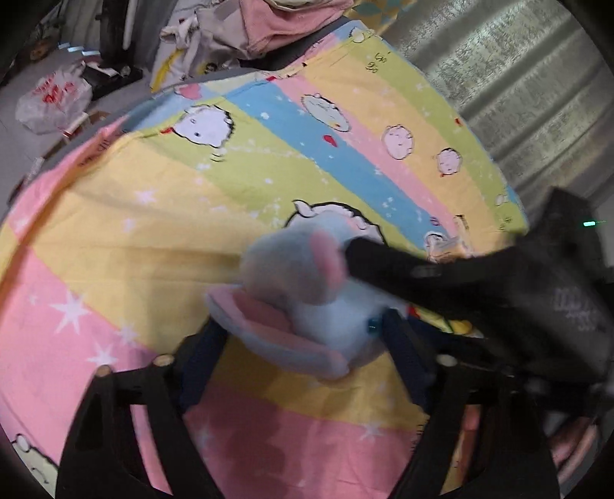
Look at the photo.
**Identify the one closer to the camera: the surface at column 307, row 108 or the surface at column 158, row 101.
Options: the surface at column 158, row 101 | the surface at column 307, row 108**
the surface at column 158, row 101

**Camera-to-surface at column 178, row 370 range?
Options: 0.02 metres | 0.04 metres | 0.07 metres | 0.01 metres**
0.07 metres

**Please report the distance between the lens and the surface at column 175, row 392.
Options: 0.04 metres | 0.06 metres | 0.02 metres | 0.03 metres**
0.06 metres

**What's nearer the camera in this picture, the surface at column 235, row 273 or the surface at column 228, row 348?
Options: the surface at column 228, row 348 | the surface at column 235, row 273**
the surface at column 228, row 348

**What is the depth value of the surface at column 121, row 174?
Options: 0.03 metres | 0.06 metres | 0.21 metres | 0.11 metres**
0.11 metres

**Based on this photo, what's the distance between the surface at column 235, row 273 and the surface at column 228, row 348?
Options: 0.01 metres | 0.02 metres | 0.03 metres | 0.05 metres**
0.05 metres

